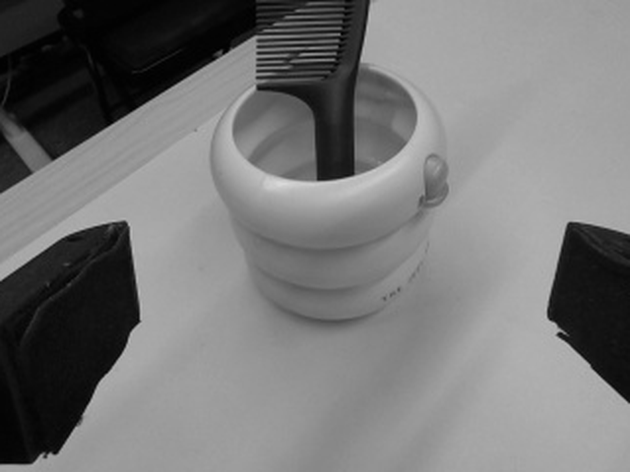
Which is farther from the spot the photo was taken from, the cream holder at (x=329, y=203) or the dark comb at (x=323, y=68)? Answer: the dark comb
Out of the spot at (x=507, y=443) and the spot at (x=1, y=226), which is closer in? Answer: The spot at (x=507, y=443) sits closer.
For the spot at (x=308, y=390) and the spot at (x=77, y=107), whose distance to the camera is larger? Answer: That would be the spot at (x=77, y=107).
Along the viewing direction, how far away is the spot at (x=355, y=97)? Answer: 21.6 cm or so.
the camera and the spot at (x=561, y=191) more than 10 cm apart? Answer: Yes
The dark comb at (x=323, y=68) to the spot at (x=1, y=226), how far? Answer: Roughly 28.9 cm in a straight line.
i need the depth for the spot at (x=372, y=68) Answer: Estimated at 19.5 cm.
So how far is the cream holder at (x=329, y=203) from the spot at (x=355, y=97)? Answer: My estimate is 8.3 cm.
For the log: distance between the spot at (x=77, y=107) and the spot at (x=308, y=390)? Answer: ~161.9 cm
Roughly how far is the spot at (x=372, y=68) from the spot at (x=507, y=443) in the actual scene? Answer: That's roughly 17.9 cm.
